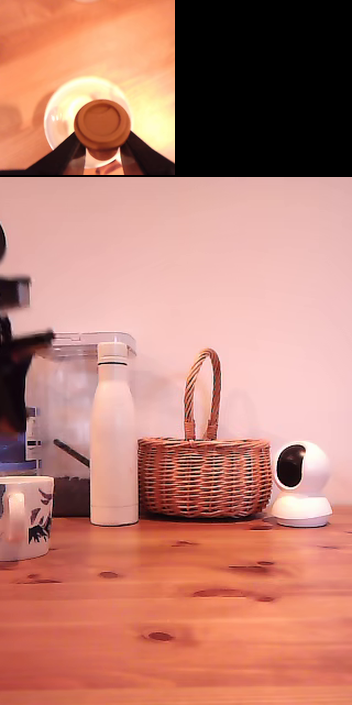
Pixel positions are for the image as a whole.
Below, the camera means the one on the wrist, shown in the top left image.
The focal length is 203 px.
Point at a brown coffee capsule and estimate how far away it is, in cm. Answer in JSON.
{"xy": [102, 124], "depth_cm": 9.4}
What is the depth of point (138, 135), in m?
0.26
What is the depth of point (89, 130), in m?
0.09
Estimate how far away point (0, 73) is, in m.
0.27
